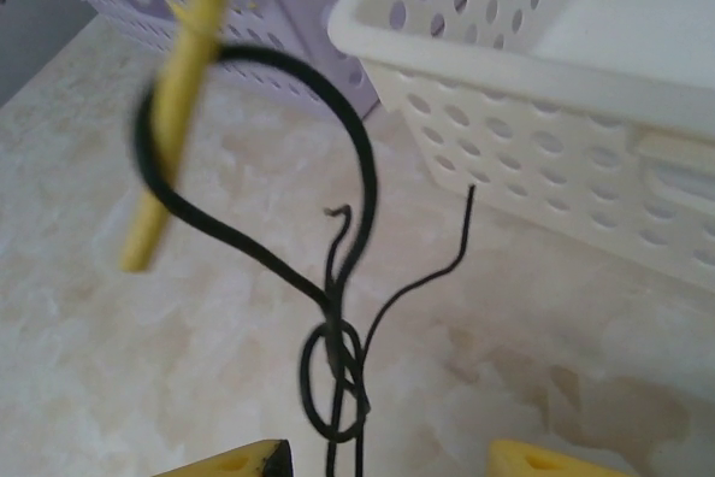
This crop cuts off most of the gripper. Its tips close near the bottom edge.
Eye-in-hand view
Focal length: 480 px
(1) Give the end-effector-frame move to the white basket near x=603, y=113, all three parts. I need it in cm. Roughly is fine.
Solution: right: 4, up: 6, forward: 3
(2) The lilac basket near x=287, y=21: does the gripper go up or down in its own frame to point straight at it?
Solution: up
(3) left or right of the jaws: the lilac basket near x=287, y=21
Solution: left
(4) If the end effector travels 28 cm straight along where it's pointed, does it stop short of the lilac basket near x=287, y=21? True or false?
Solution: False
